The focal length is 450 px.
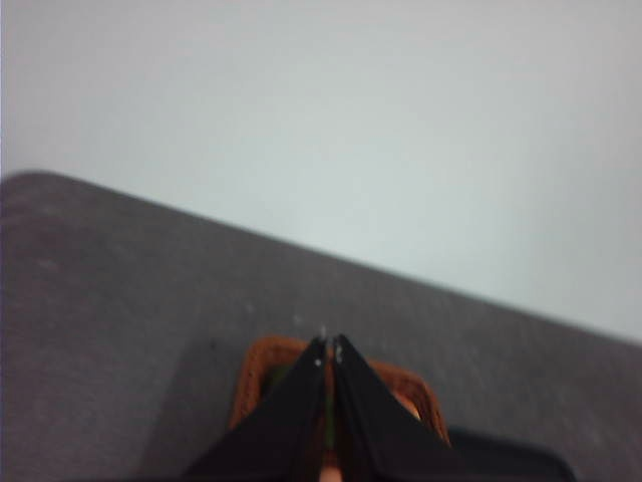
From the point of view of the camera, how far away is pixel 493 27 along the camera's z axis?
631mm

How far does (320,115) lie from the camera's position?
679mm

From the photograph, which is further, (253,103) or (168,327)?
(253,103)

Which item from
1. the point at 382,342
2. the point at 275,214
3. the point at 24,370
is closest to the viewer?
the point at 24,370

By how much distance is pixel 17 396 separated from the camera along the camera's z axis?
15.22 inches

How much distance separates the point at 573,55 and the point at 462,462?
0.722 meters

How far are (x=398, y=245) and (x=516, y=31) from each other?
0.363 m

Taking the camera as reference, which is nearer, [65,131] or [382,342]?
[382,342]

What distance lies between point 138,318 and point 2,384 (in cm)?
14.2

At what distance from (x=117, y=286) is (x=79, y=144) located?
0.281 meters

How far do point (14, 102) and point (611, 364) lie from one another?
104.2cm

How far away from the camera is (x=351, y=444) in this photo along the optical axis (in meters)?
0.086

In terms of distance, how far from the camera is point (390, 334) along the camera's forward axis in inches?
25.50

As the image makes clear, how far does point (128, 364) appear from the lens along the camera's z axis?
45.5cm

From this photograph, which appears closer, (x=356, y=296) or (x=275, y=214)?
(x=356, y=296)

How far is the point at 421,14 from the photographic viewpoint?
62.1 centimetres

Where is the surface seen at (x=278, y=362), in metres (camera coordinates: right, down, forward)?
(-0.056, 0.121, 0.455)

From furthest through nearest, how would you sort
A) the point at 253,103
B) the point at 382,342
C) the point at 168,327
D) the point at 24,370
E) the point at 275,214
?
the point at 275,214, the point at 253,103, the point at 382,342, the point at 168,327, the point at 24,370

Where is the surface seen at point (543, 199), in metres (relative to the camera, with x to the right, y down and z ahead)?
(0.342, -0.067, 0.749)

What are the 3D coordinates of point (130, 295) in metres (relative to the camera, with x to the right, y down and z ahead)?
(-0.238, 0.065, 0.536)

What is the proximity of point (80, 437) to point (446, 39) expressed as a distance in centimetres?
62.8

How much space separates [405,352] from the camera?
625mm

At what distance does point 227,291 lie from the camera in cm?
60.4
